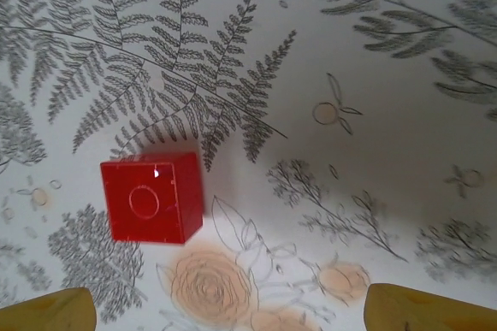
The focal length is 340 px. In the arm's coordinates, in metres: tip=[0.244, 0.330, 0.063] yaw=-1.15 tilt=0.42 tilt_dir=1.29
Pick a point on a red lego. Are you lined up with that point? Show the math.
Red lego: at (153, 191)
Where the gripper would land: (265, 241)
Offset right in the picture ≈ -0.036 m
Offset up in the picture ≈ 0.024 m
Picture right, in the arm's axes = (cos(yaw), sin(yaw)) = (cos(-1.15), sin(-1.15)) = (0.408, -0.913)
Picture up, in the arm's axes = (-sin(yaw), cos(yaw)) = (0.913, 0.408)
Move = offset right × picture right + offset up × picture up = -0.036 × (0.408, -0.913) + 0.024 × (0.913, 0.408) = (0.007, 0.043) m
Goal = tip + move = (0.244, 0.330) + (0.007, 0.043) = (0.251, 0.373) m
Length of the move = √(0.007² + 0.043²) = 0.044 m
Lined up (within 0.02 m)? 0.044 ≥ 0.02, so no
